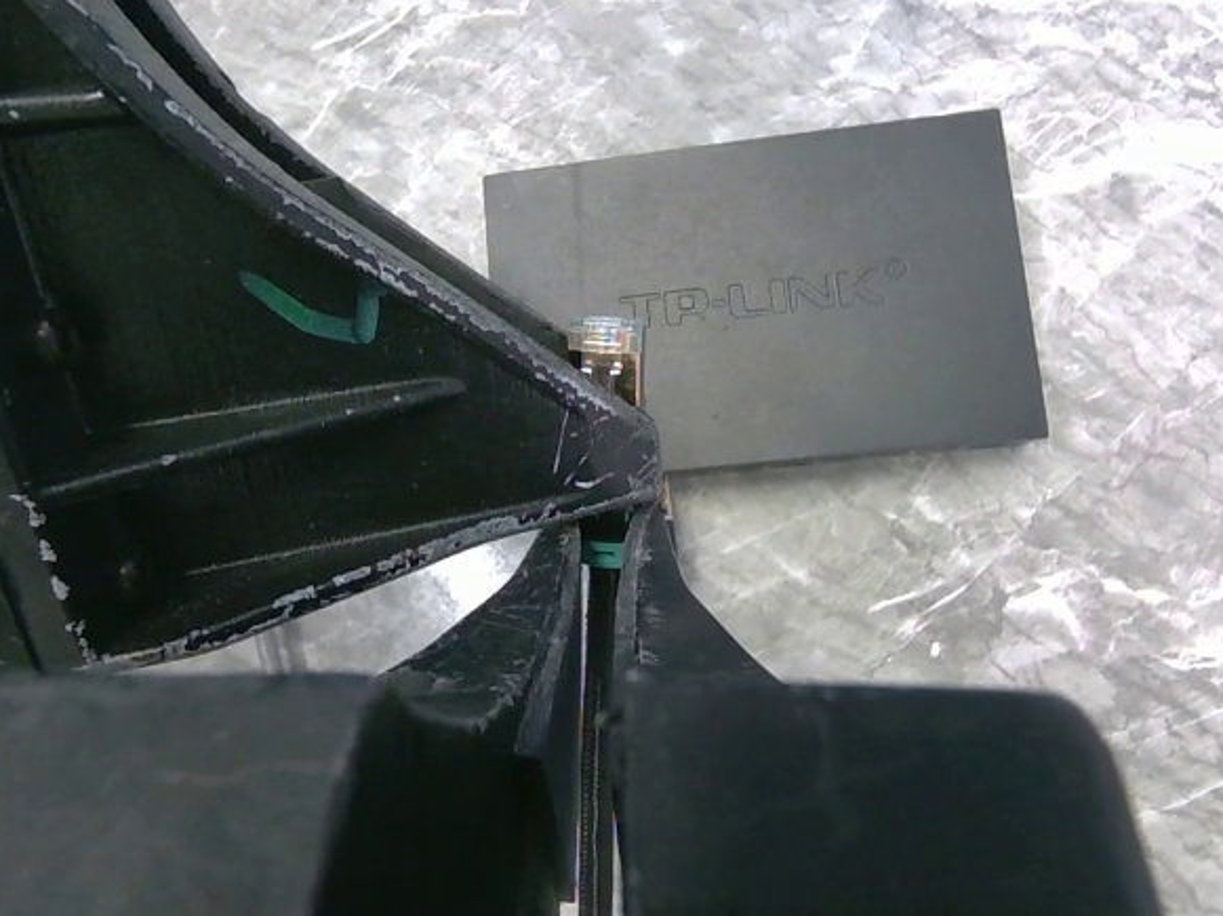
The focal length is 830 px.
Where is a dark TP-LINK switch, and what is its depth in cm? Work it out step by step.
Position in the image: (824, 283)
Endpoints: (742, 143), (782, 459)
Size in pixels = sqrt((782 - 742)^2 + (459 - 143)^2) = 319 px
Real size: about 9.6 cm
Depth = focal length * real size / size in pixels = 830 * 9.6 / 319 = 25.0 cm
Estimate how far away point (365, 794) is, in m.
0.04
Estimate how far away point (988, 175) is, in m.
0.24
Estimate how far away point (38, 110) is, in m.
0.08
